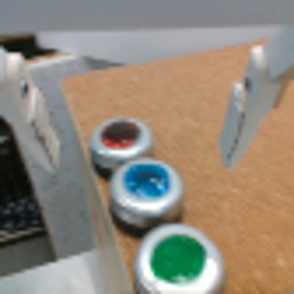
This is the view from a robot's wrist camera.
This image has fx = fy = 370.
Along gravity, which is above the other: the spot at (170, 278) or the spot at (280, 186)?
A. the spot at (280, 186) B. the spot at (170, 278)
B. the spot at (170, 278)

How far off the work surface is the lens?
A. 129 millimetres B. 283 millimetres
B. 283 millimetres

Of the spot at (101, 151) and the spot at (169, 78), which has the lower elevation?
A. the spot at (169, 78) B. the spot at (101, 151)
A. the spot at (169, 78)

